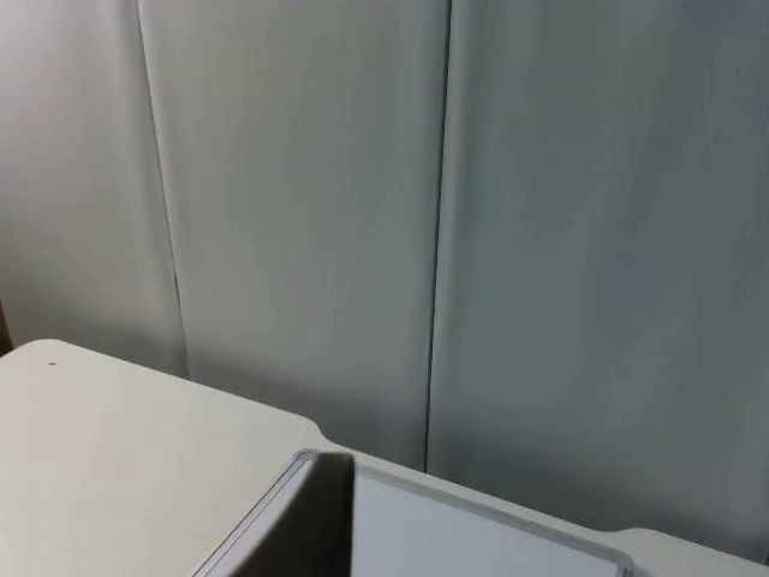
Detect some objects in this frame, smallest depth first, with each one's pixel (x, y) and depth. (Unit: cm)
gray curtain: [601, 357]; 77.9 cm
gray curtain: [299, 143]; 83.1 cm

